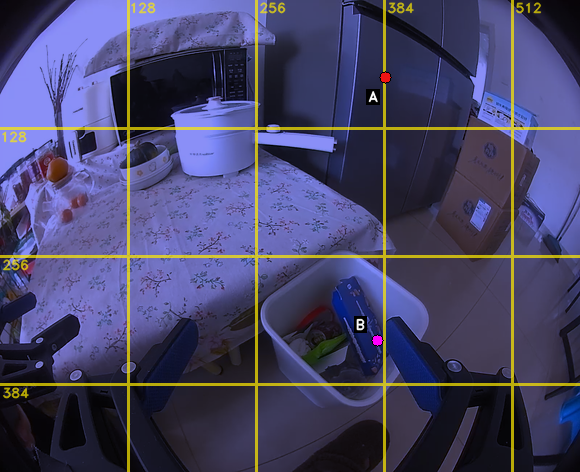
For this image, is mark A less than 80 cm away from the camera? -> yes
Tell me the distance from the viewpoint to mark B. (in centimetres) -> about 39 cm
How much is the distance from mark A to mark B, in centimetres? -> about 66 cm
